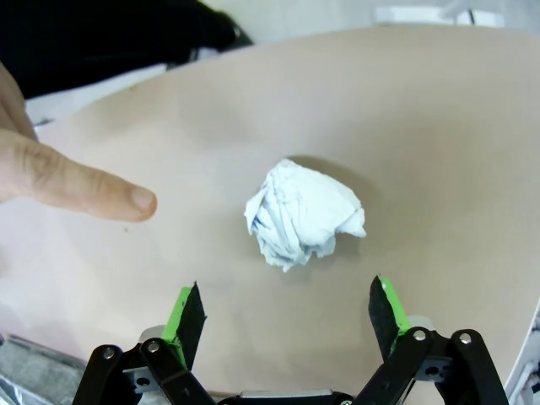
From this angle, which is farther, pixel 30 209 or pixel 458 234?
pixel 30 209

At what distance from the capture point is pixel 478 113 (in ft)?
0.427

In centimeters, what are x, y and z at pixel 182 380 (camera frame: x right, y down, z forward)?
(-2.4, 4.8, 7.6)

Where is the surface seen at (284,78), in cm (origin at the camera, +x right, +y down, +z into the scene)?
(0.8, -6.7, 14.9)

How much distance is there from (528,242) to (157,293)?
0.870ft

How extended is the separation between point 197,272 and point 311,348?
3.85 inches

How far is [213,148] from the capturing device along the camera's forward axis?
172 mm

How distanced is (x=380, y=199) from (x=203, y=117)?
0.108 m

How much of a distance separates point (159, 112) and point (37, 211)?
17.2 cm

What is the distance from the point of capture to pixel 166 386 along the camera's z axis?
7.4cm

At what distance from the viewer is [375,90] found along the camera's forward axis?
0.141 metres

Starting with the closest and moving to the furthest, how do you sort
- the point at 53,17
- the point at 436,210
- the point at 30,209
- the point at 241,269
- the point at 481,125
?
the point at 481,125
the point at 436,210
the point at 241,269
the point at 30,209
the point at 53,17

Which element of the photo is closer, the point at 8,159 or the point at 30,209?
the point at 8,159

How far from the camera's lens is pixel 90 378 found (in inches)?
2.92

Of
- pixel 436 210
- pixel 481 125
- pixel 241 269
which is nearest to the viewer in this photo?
pixel 481 125

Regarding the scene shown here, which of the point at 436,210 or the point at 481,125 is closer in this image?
the point at 481,125

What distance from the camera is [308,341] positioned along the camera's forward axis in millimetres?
205

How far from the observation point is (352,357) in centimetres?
20.2

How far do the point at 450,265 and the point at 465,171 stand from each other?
0.188ft

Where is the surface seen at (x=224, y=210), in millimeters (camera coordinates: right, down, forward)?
(-26, 0, 184)

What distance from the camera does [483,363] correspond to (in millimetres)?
69

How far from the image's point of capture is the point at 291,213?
14.5 centimetres

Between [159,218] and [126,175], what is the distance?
0.037m
